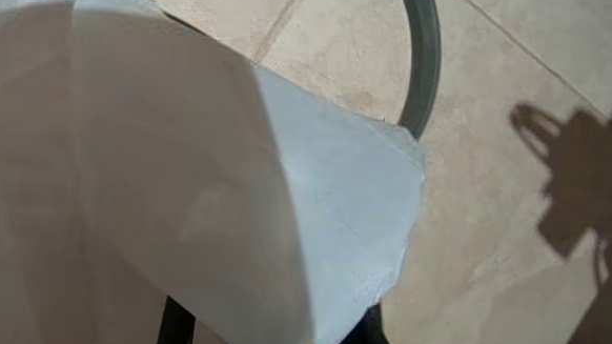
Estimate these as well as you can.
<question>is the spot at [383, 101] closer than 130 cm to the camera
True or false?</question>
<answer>true</answer>
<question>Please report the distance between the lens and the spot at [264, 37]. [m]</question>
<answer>0.514 m, roughly.</answer>
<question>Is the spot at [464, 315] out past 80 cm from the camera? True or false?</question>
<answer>false</answer>
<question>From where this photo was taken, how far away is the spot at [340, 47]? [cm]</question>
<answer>Depth: 53.8 cm.</answer>
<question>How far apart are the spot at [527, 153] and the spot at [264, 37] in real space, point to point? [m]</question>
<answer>Around 0.243 m.</answer>
